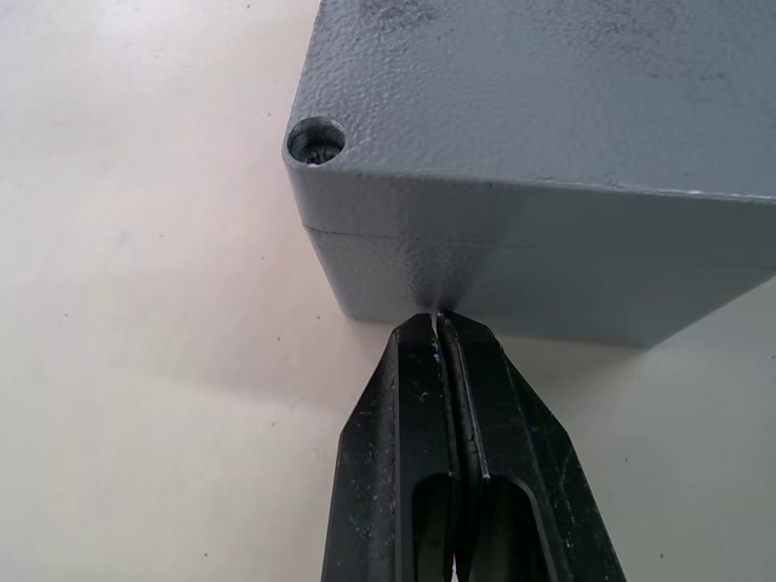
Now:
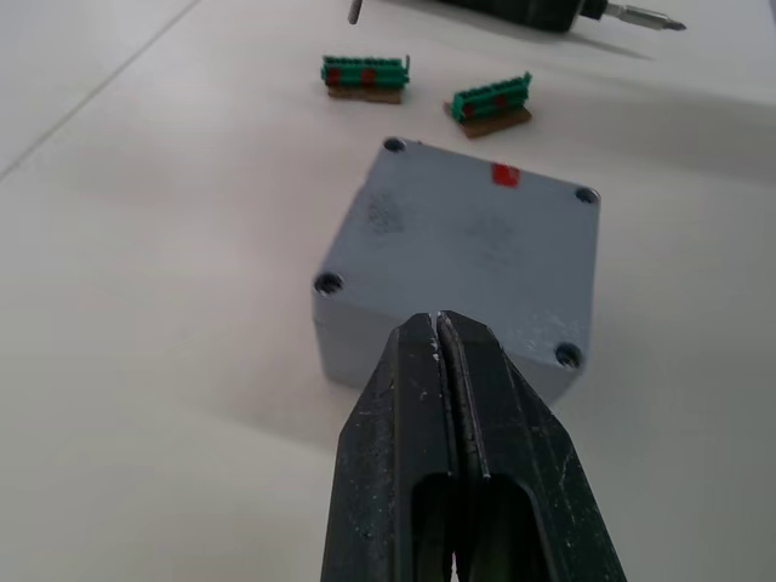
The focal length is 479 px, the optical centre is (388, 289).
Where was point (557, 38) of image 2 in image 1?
out of view
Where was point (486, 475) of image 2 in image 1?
on the gripper
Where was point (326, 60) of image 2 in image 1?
out of view
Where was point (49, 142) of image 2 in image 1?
out of view
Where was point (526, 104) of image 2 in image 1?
out of view
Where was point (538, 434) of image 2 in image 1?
on the gripper
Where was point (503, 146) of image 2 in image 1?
out of view
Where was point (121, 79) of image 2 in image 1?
out of view
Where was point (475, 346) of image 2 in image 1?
on the gripper
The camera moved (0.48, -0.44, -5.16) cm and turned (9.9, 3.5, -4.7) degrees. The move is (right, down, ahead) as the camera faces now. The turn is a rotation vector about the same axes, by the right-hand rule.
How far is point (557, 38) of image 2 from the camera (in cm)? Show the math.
Same point in image 1: out of view, so can't triangulate
Depth ≈ 29.1 cm
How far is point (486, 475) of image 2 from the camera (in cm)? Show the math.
Same point in image 1: it moves with the camera, so can't triangulate
Depth ≈ 5.6 cm
